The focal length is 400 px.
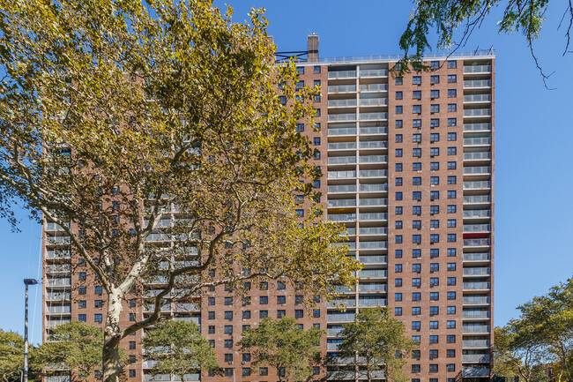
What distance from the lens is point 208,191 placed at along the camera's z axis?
14406 mm

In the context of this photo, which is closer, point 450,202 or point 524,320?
point 524,320

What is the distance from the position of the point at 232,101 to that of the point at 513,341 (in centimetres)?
5498

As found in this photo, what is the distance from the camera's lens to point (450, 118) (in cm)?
6850

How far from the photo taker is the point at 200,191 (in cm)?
1470

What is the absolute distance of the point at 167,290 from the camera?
13.6 meters

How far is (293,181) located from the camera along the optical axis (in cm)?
1458

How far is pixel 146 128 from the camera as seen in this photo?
44.1ft

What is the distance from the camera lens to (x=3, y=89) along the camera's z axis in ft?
39.1

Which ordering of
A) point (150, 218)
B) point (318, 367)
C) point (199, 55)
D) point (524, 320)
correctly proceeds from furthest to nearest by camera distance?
point (318, 367), point (524, 320), point (150, 218), point (199, 55)

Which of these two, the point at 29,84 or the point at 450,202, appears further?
the point at 450,202

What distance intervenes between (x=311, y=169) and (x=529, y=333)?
48.0 metres

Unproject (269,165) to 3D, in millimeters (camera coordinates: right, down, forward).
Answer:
(-557, -829, 12883)

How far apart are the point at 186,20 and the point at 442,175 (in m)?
62.3

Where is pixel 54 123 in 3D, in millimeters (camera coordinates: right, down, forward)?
(-7182, -2099, 12289)

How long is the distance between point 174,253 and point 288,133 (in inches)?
292

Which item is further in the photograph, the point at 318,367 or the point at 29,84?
the point at 318,367

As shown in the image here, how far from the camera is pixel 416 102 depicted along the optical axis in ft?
228

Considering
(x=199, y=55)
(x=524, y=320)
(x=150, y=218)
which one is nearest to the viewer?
(x=199, y=55)

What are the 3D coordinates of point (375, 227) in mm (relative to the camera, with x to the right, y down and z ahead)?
(15308, 6183, 68000)

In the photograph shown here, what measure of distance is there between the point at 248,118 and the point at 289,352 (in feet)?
150

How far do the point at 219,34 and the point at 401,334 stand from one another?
4888cm

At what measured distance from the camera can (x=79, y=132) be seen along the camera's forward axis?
1291 cm
